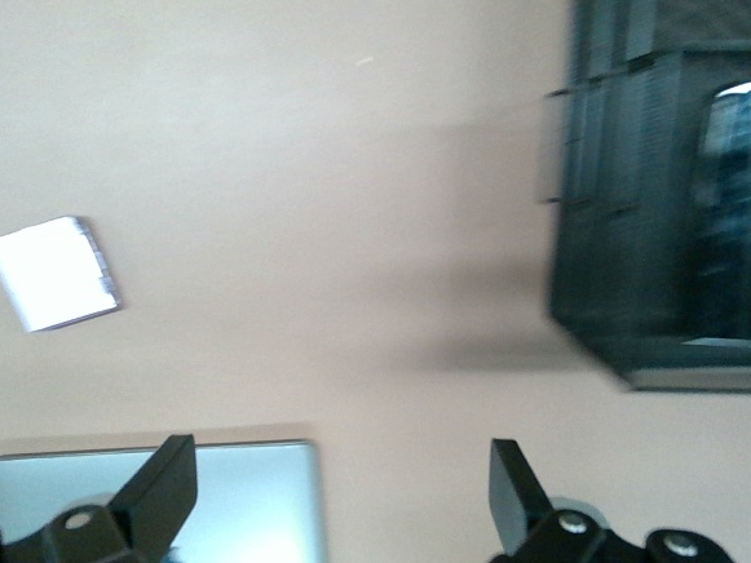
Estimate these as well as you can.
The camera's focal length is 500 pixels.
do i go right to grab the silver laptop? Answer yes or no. No.
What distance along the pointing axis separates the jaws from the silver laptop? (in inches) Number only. 11.6
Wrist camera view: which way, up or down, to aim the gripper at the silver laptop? down
